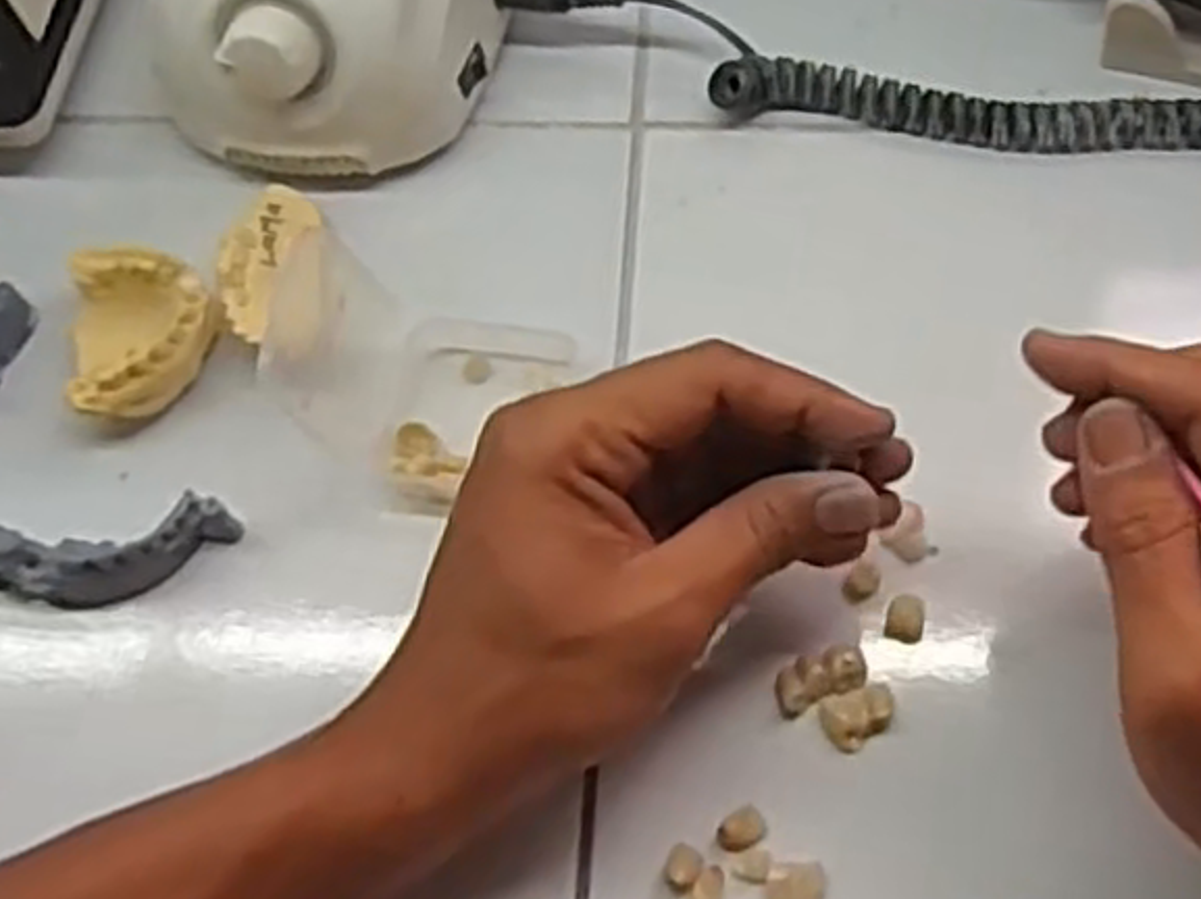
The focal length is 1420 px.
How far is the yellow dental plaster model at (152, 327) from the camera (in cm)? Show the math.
Opposite edges: (129, 245), (129, 430)
Physical span ≈ 5.9 cm
Apparent span = 430 - 245 = 185 px
Distance from the camera = focal length · physical span / apparent span = 1420 · 5.9 / 185 = 45.3 cm
